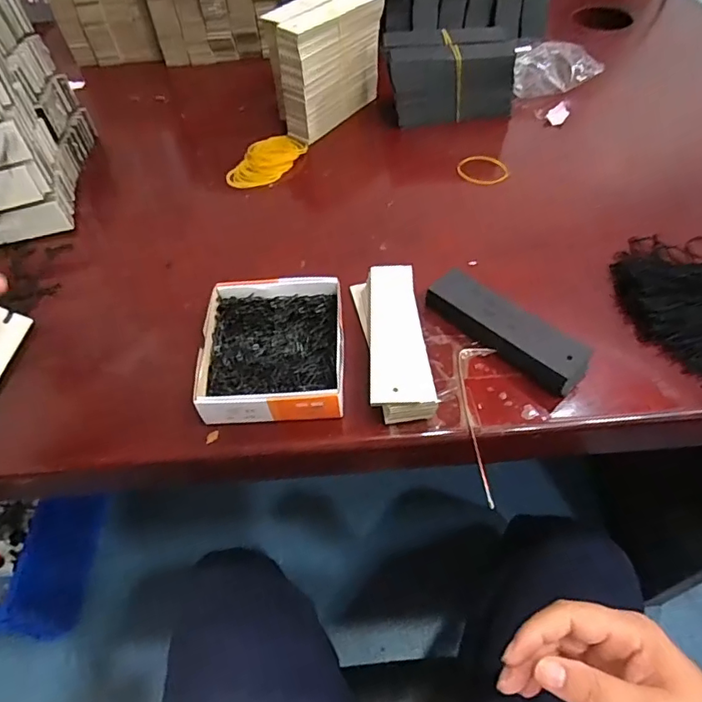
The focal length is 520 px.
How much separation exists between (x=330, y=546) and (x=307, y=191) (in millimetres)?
663

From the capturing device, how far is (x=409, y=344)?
1.223 ft

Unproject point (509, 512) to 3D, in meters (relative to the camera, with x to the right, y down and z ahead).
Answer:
(0.333, 0.338, 1.099)

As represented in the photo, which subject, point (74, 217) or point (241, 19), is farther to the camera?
point (241, 19)

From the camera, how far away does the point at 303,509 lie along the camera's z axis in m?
1.026

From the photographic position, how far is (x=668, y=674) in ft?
0.896

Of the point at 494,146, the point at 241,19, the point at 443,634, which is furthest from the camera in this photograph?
the point at 443,634

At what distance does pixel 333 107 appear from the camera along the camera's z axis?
0.581 m

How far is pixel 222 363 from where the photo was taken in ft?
1.255

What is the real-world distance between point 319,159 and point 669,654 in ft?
1.945

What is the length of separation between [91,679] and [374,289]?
0.918m

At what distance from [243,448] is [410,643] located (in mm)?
739

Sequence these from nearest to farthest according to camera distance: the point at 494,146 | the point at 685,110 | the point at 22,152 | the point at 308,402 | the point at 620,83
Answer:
the point at 308,402 < the point at 22,152 < the point at 494,146 < the point at 685,110 < the point at 620,83

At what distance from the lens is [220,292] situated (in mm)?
409

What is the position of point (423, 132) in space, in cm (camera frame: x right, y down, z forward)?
(8.8, -26.4, 63.6)

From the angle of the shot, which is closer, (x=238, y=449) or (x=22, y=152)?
(x=238, y=449)

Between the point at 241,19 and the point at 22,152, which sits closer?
the point at 22,152

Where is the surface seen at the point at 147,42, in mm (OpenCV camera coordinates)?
(-275, -418, 711)

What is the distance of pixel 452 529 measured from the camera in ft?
3.324

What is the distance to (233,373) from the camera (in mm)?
378

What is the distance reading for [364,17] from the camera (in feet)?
1.808

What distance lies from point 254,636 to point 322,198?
50.0 cm

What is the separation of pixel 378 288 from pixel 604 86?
1.216 metres
